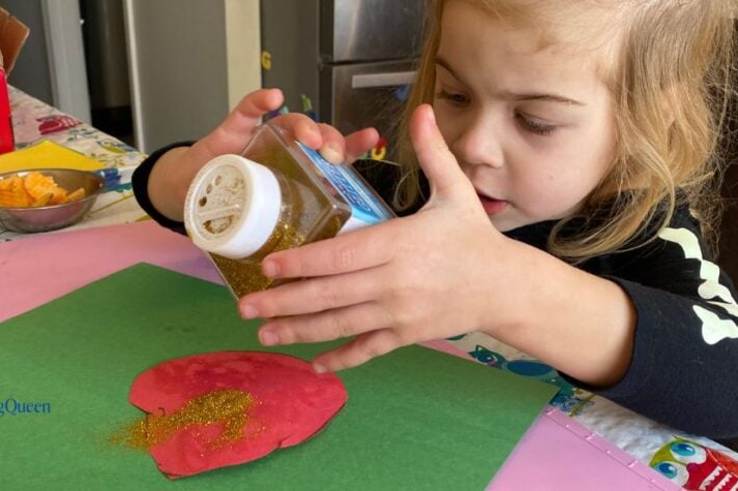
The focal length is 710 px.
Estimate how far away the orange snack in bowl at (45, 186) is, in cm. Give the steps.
Opposite edges: (25, 191), (66, 191)
True size ≈ 4.5 cm
Size in pixels = 66 − 25 = 41 px
Depth = focal length × true size ÷ size in pixels = 710 × 4.5 ÷ 41 = 77.9 cm
